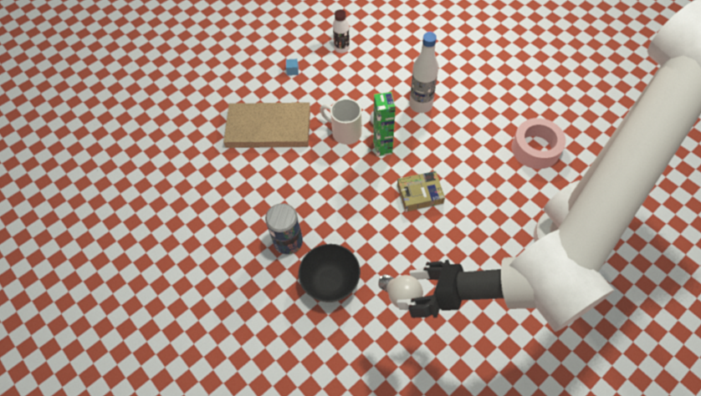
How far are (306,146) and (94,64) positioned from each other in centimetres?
65.6

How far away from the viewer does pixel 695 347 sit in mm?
1103

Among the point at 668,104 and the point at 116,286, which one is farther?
the point at 116,286

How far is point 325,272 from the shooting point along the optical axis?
1.198 m

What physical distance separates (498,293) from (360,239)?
49.1 cm

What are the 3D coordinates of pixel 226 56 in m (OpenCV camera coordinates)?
(-0.340, -0.388, 1.519)

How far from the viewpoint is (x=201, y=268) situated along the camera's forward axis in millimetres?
1215

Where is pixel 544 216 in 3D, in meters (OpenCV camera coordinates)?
(0.423, 0.041, 1.214)

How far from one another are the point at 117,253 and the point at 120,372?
265 millimetres

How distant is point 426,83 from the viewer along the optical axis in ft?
4.287

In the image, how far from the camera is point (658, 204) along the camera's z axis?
49.63 inches

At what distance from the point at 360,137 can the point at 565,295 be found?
75.4 centimetres

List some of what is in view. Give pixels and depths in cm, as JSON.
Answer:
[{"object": "box", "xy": [421, 191], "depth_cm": 126.0}, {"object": "mug", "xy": [345, 114], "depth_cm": 137.4}]

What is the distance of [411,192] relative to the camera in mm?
1260

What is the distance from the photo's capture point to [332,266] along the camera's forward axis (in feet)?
3.950

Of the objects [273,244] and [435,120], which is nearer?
[273,244]

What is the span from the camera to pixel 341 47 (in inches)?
58.83

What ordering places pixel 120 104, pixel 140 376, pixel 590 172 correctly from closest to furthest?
pixel 590 172
pixel 140 376
pixel 120 104
